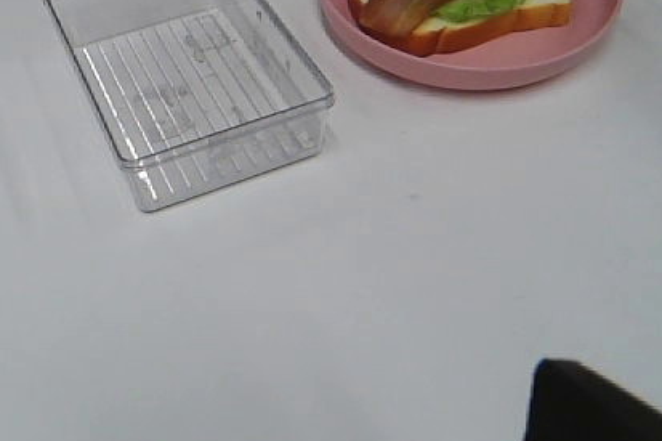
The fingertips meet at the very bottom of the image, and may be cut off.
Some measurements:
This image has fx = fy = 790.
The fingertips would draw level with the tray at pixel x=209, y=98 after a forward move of 43 cm.
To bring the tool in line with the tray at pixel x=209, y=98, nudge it left.
